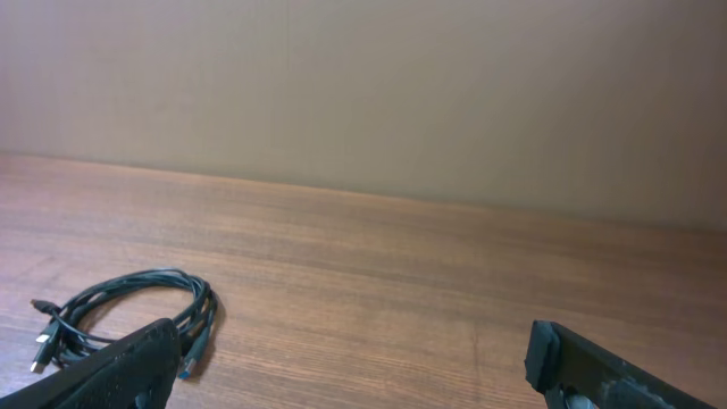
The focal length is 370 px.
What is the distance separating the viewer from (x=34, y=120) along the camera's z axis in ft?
2.275

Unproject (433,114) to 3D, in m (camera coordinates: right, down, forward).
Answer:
(0.116, -0.141, 0.581)

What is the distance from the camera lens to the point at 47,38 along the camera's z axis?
621 mm

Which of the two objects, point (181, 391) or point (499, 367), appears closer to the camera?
point (181, 391)

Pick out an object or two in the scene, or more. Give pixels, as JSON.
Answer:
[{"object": "cables", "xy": [125, 307]}]

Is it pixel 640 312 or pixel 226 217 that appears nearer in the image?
pixel 640 312

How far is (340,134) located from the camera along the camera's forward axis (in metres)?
0.617

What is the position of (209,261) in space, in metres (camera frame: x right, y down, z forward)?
(-0.178, 0.069, 0.435)

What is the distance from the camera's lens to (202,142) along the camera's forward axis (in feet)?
2.168

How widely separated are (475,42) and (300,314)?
44.1cm

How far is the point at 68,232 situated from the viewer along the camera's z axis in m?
0.479

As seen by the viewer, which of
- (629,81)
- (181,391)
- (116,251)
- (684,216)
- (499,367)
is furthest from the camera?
(684,216)

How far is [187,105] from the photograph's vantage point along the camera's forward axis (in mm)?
635

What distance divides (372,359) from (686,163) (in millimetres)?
573

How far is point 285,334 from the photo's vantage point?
0.340 m

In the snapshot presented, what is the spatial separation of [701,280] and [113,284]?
2.242ft

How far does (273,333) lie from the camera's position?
0.341 m

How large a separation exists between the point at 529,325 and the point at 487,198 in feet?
0.956
